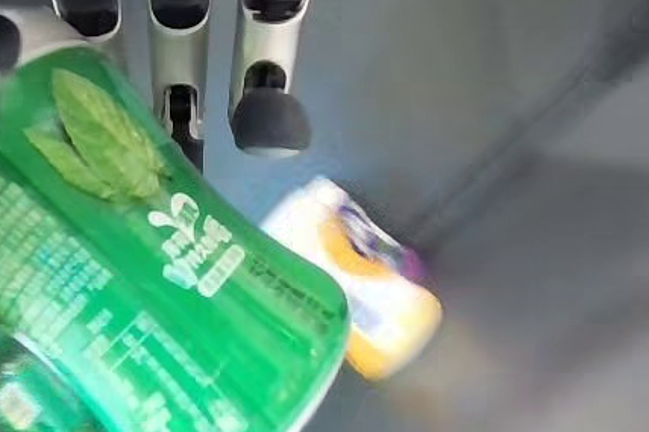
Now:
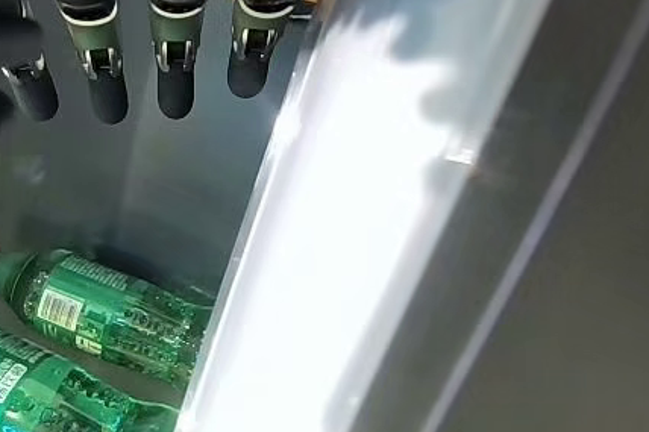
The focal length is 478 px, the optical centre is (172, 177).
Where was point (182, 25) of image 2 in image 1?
on the gripper
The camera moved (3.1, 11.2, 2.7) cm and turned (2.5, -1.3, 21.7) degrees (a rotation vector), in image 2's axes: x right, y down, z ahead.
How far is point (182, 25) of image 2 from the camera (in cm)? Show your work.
In image 1: it moves with the camera, so can't triangulate
Estimated depth ≈ 13.5 cm
